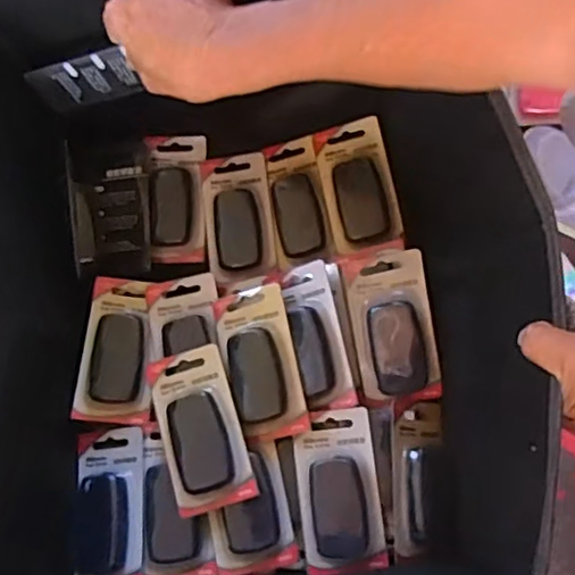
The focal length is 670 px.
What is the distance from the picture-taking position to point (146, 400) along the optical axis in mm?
493

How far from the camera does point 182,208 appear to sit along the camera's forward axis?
21.80 inches

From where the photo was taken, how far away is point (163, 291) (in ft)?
1.699

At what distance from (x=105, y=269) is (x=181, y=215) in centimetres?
7.7

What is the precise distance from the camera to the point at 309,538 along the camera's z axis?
0.465 m

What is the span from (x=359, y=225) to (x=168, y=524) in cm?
26.3

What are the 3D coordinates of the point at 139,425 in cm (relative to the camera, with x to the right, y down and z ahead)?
(-10.9, 10.1, 48.9)

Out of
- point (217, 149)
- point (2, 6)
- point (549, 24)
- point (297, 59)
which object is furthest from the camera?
point (217, 149)

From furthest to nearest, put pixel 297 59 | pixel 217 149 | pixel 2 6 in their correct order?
pixel 217 149
pixel 2 6
pixel 297 59

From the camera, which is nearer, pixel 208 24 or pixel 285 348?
pixel 208 24

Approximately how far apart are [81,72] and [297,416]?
0.291 metres

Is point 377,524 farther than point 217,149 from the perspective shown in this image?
No

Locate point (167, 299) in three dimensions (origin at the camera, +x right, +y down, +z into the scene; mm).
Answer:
(-92, 9, 514)

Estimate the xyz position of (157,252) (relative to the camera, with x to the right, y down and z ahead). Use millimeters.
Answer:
(-108, -29, 557)

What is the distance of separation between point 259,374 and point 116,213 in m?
0.192

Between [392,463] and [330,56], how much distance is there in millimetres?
277

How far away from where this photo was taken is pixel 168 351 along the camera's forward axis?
0.485 meters

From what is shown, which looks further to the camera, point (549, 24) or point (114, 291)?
point (114, 291)

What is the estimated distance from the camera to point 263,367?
1.536ft

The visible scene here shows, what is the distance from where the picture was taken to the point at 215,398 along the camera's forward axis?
18.44 inches

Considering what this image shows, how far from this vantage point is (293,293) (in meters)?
0.507

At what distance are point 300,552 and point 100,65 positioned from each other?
0.374m

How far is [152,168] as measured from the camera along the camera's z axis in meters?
0.575
